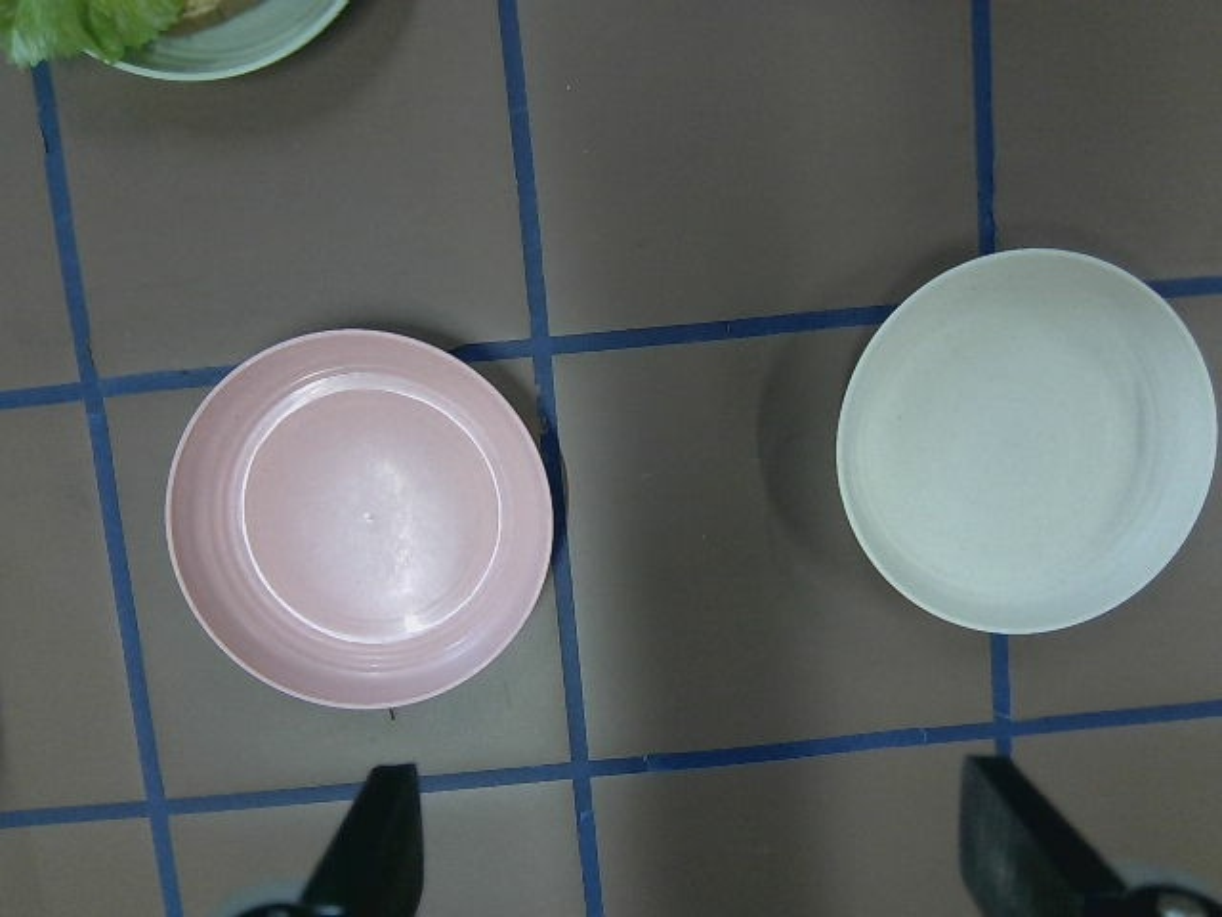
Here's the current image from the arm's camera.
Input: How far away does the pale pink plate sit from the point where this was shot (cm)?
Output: ~48.5 centimetres.
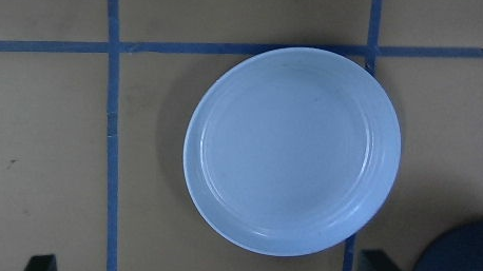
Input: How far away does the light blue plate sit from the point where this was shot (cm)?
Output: ~46.6 centimetres.
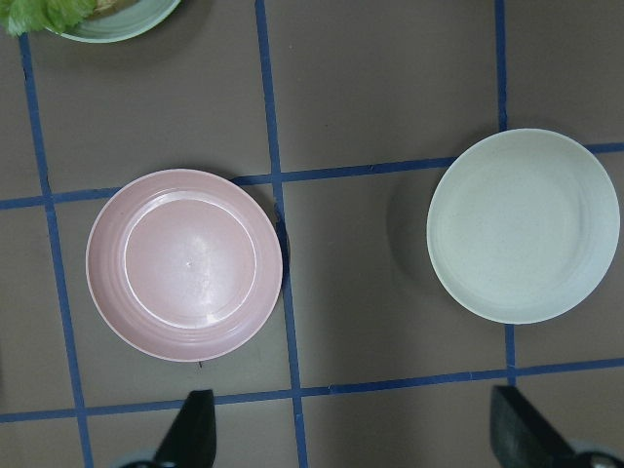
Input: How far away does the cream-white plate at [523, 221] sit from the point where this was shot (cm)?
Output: ~48.4 centimetres.
